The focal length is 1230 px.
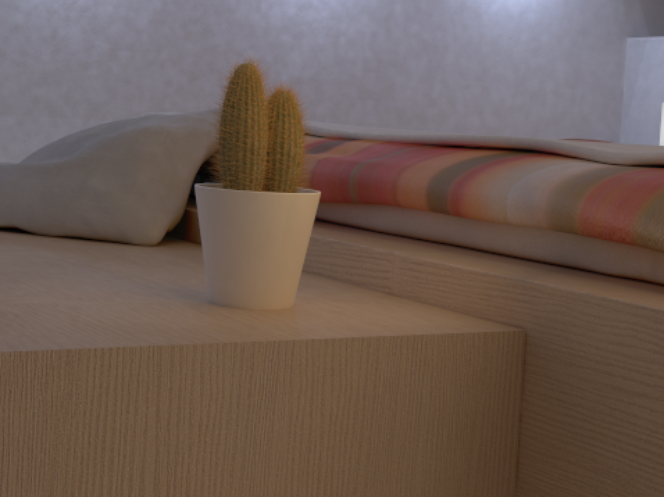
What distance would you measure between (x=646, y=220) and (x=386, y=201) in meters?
0.47

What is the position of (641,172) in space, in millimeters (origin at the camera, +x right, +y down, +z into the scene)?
(352, -87, 1431)

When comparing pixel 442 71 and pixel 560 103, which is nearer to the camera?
pixel 442 71

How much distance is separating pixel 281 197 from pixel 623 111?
423 centimetres

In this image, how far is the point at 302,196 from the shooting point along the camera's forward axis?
1348 mm

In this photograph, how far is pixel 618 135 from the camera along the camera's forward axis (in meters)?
5.34

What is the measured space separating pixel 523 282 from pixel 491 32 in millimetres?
3684

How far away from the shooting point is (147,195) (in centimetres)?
195

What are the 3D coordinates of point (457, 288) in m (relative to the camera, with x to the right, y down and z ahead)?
(0.14, 0.04, 1.45)

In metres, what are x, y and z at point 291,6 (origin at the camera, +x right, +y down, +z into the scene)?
(-0.15, -0.87, 4.39)

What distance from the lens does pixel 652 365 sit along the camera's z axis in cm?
120

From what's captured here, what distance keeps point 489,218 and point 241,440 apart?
51 centimetres

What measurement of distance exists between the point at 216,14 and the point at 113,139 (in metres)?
2.30

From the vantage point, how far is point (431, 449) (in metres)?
1.30

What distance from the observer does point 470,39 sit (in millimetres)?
4850

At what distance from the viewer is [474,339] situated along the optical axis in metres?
1.31

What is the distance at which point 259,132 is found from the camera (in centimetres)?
135

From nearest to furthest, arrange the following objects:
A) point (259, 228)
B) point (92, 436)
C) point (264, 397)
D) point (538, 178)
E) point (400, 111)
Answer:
point (92, 436) → point (264, 397) → point (259, 228) → point (538, 178) → point (400, 111)

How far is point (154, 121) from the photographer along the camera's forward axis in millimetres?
2096

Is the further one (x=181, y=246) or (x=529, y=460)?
(x=181, y=246)

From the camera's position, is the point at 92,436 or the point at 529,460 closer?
the point at 92,436

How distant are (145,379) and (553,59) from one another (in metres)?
4.22

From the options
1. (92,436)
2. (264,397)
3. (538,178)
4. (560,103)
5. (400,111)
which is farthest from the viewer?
(560,103)
